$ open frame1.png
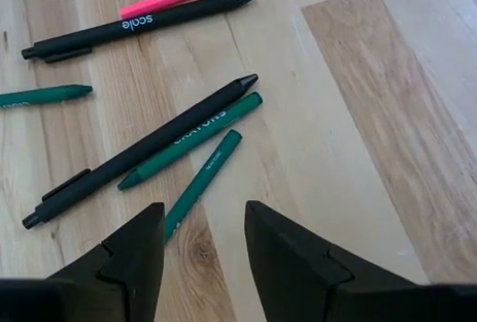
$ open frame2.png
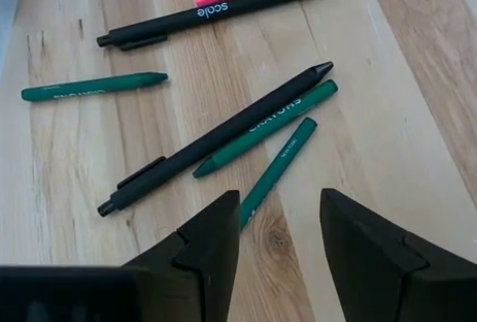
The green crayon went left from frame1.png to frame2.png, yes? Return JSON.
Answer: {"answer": "no"}
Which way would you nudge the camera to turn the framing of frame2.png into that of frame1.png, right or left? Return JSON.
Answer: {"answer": "right"}
